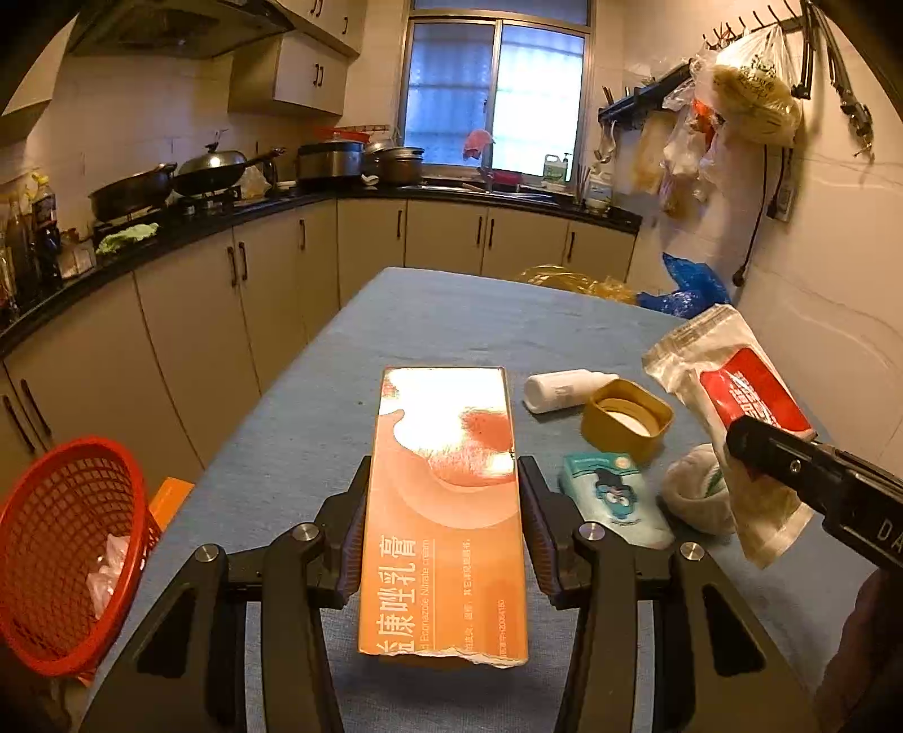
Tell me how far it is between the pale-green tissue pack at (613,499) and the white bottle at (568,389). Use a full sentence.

The distance from the pale-green tissue pack to the white bottle is 4 in.

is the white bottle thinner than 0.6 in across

no

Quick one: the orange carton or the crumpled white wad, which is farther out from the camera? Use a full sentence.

As for the crumpled white wad and the orange carton, the farther away is the crumpled white wad.

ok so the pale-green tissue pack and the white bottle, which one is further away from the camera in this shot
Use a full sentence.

Measured from the camera, the farther of the pale-green tissue pack and the white bottle is the white bottle.

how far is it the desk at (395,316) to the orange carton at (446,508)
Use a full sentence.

The actual distance between the desk and the orange carton is close to 13 in.

